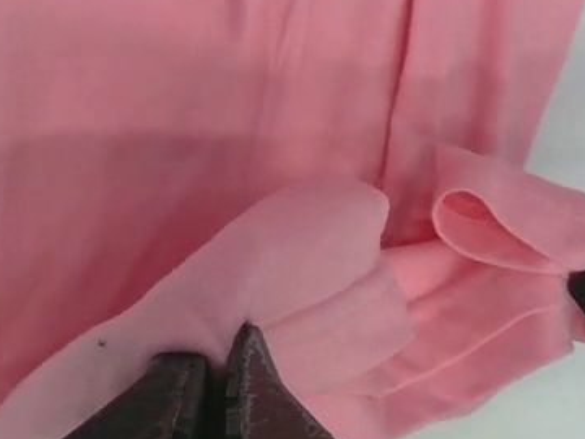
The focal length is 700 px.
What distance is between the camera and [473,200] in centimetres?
23.1

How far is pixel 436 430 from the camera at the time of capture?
361mm

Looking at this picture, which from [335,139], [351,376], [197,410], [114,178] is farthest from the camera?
[335,139]

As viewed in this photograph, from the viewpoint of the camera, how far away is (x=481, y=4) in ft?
0.858

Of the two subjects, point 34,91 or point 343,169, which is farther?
point 343,169

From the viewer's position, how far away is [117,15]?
198 mm

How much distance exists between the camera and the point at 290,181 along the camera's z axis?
0.250m

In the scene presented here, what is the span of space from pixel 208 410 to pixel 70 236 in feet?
0.392

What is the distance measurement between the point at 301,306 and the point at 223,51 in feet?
0.307

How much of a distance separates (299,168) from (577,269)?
98 mm

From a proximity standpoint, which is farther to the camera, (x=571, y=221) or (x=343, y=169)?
(x=343, y=169)

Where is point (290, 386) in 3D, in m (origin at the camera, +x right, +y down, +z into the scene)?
(-0.001, 0.040, 0.169)

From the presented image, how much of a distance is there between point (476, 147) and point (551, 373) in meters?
0.177

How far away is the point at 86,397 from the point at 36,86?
0.317 feet

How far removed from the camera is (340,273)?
0.568ft

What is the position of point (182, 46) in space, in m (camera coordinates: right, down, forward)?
(-0.034, -0.053, 0.211)

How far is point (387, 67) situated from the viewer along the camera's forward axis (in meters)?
0.252

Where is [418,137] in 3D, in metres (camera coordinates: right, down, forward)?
(0.047, -0.031, 0.264)

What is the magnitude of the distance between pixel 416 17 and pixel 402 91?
0.026 meters

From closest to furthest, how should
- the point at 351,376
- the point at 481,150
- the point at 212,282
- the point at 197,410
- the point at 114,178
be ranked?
the point at 197,410 → the point at 212,282 → the point at 351,376 → the point at 114,178 → the point at 481,150

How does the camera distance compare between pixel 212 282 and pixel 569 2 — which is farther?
pixel 569 2

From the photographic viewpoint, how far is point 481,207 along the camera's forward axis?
231 mm

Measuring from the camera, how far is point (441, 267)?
0.237 metres
